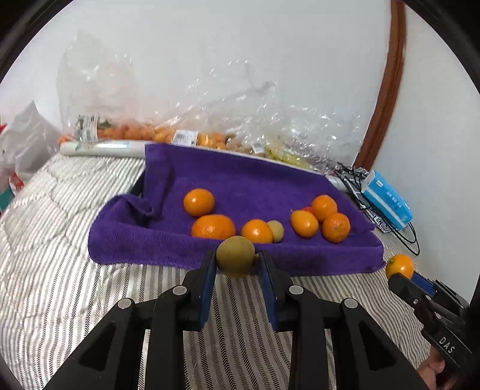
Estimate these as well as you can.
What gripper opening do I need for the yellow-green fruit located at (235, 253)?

Approximately 25mm.

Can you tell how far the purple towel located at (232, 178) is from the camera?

About 308mm from the camera.

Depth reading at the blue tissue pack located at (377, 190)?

The blue tissue pack located at (377, 190) sits about 342mm away.

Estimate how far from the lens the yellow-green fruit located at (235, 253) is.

Around 110mm.

